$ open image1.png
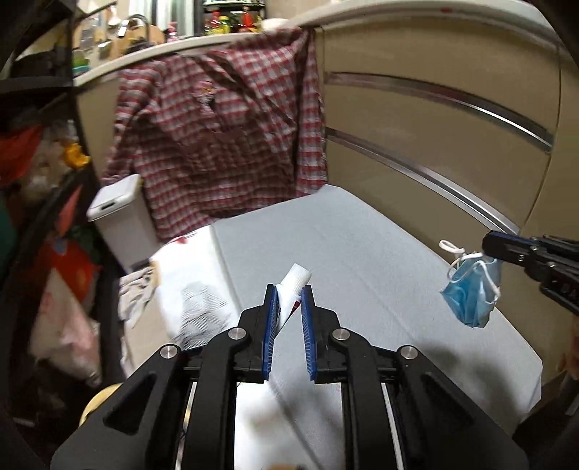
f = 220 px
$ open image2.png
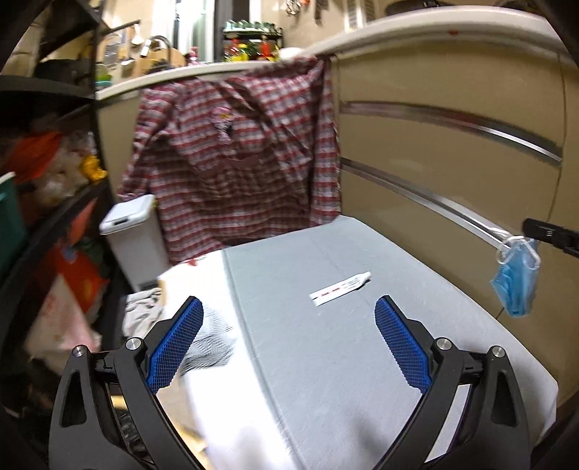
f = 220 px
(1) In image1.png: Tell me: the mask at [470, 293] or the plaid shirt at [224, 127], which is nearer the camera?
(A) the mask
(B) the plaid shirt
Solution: (A) the mask
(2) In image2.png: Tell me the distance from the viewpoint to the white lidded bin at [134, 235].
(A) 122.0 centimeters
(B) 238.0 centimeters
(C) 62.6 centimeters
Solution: (C) 62.6 centimeters
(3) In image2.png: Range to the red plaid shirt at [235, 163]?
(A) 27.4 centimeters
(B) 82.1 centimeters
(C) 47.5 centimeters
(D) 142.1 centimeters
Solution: (B) 82.1 centimeters
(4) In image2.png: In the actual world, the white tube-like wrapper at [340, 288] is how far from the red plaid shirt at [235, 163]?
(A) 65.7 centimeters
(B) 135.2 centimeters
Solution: (A) 65.7 centimeters
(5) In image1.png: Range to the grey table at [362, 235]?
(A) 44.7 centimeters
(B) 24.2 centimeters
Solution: (A) 44.7 centimeters
